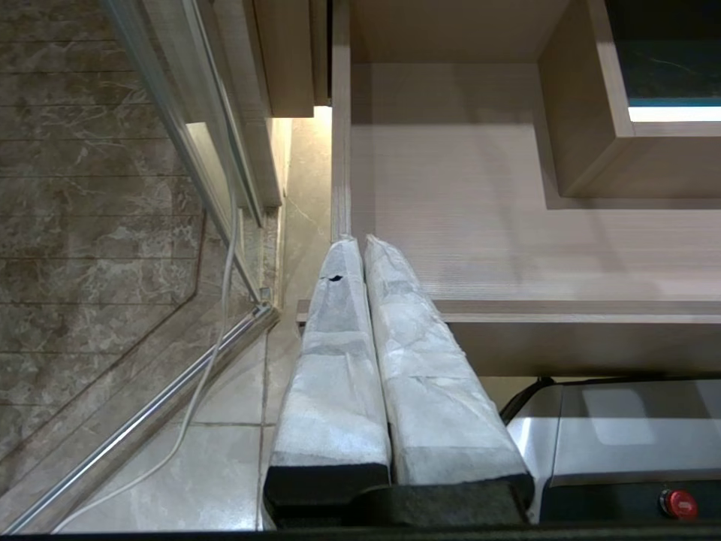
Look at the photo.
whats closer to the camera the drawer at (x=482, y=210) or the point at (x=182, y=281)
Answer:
the drawer at (x=482, y=210)
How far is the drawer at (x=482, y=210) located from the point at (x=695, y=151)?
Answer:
206 millimeters
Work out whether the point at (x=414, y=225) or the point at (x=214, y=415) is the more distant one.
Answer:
the point at (x=214, y=415)
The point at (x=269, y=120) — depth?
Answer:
635 millimeters
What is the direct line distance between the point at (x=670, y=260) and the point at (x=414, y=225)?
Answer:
288 millimeters
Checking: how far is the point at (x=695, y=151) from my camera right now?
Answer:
515 millimeters
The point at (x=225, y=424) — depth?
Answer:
708 millimeters
